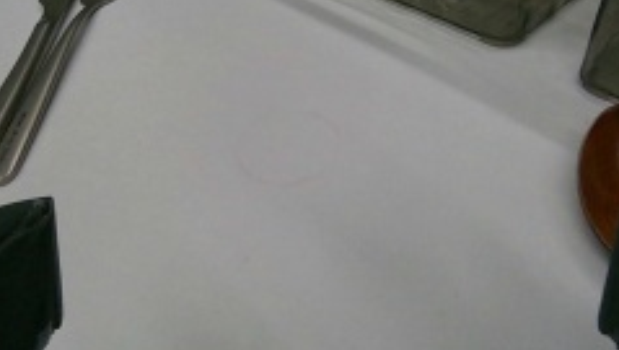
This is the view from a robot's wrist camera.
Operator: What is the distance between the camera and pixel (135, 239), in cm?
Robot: approximately 18.8 cm
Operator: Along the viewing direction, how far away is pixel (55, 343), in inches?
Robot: approximately 6.4 in
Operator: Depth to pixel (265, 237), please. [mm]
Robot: approximately 184 mm
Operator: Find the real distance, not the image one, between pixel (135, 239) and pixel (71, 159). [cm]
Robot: approximately 5.6 cm
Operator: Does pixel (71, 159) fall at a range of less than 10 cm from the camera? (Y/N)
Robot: N
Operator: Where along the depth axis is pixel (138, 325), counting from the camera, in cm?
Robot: approximately 16.6 cm
